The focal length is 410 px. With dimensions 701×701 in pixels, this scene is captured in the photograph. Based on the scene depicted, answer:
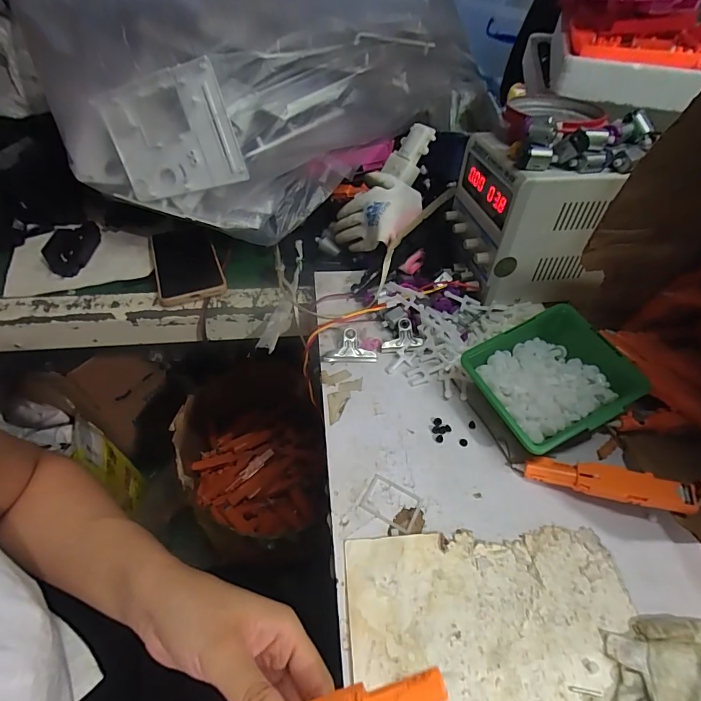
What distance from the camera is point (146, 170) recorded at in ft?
1.549

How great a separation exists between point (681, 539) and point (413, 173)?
0.462 metres

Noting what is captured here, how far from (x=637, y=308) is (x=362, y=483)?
0.342 m

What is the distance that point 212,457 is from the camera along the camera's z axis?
2.744 feet

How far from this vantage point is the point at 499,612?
11.72 inches

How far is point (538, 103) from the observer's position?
0.437 metres

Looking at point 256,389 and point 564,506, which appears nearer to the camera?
point 564,506

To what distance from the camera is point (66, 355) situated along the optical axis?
870 mm

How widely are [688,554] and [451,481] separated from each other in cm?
18.8

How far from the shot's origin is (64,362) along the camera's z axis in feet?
2.867

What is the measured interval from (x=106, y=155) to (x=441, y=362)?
1.476 ft

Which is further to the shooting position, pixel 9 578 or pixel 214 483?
pixel 214 483

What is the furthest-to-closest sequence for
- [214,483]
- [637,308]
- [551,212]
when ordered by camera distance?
[214,483]
[637,308]
[551,212]

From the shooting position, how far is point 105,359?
836mm

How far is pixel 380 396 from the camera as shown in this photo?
0.407 metres

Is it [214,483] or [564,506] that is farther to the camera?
[214,483]

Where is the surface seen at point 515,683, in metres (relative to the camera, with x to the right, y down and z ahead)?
(0.109, 0.220, 0.273)

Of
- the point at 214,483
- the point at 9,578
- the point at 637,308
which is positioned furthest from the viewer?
the point at 214,483

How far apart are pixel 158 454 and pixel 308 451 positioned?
0.408 meters

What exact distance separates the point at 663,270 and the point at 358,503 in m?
0.375

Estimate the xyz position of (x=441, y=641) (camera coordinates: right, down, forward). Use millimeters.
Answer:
(63, 201, 285)

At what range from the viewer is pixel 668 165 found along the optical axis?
12.39 inches

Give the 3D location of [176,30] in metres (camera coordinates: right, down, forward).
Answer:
(-0.179, -0.329, 0.425)
